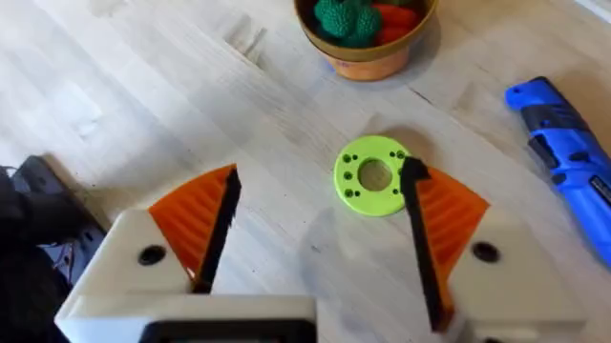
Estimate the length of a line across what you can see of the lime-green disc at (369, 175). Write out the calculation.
Real size ≈ 8.8 cm
Edge pixels: (366, 214), (374, 135)
Apparent size = √((374 - 366)² + (214 - 135)²) = 79 px
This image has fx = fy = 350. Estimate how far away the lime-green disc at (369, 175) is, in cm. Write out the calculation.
Depth = focal length × real size / apparent size = 350 × 8.8 / 79 = 39.0 cm
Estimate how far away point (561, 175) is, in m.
0.323
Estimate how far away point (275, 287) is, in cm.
39.4
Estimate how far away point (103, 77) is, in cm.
50.4
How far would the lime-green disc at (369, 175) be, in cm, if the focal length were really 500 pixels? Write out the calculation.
Depth = focal length × real size / apparent size = 500 × 8.8 / 79 = 55.7 cm
